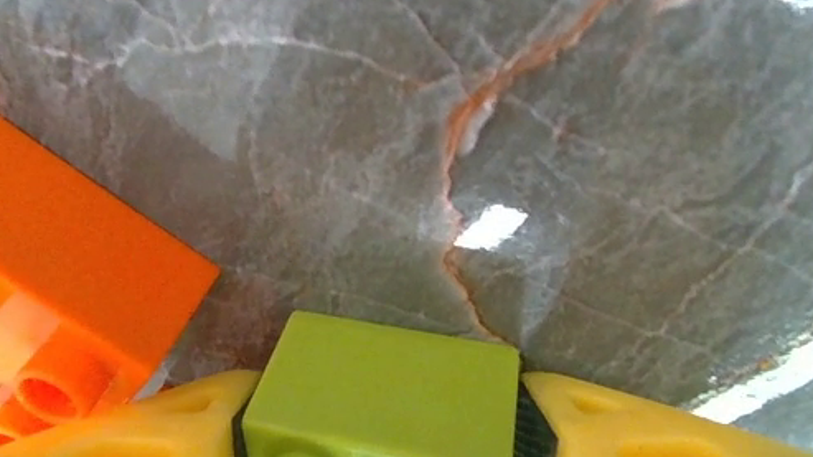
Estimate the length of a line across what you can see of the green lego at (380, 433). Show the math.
True span ≈ 3.2 cm
Endpoints: (244, 433), (515, 433)
Span in pixels = 515 − 244 = 271 px
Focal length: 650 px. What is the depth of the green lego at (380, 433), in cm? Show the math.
Distance from the camera = focal length × true span ÷ span in pixels = 650 × 3.2 ÷ 271 = 7.7 cm
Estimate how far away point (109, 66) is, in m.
0.076
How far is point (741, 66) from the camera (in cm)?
6.0
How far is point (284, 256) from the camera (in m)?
0.086
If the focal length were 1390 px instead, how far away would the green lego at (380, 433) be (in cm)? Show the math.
Distance from the camera = focal length × true span ÷ span in pixels = 1390 × 3.2 ÷ 271 = 16.4 cm
